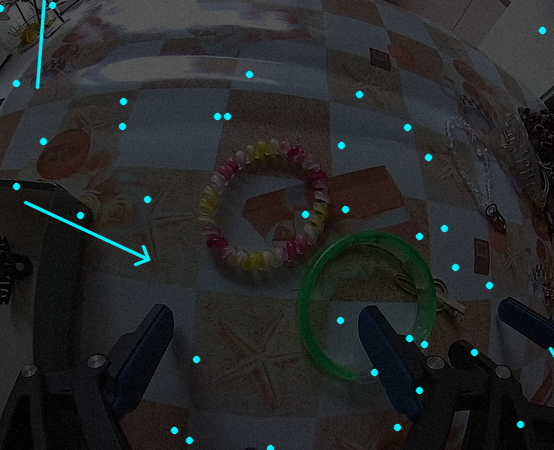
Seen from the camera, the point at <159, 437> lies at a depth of 9.6 cm.
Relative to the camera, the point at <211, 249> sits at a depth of 12.9 cm.
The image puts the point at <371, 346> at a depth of 9.7 cm.
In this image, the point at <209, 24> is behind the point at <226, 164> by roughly 4.1 cm.
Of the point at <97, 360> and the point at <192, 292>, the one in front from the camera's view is the point at <97, 360>.
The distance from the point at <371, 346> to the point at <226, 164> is 11.1 cm.
